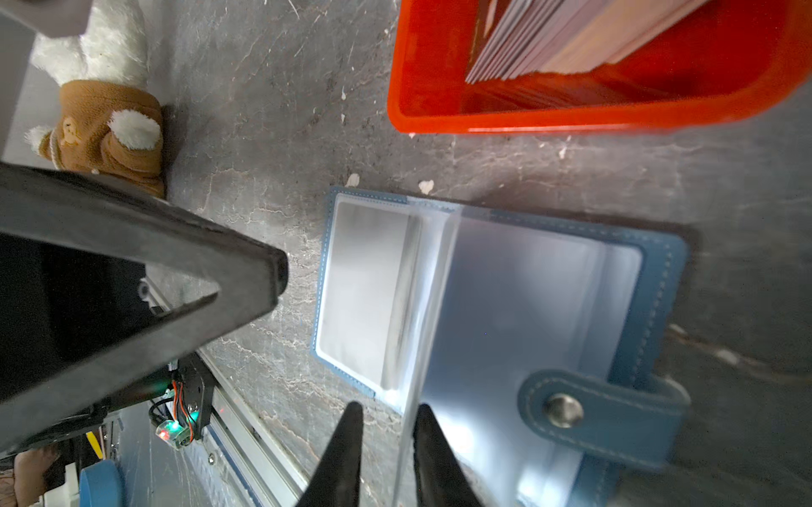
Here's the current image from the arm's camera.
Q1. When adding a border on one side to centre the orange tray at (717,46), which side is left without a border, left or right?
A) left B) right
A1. A)

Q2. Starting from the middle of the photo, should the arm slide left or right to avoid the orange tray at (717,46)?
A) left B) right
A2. A)

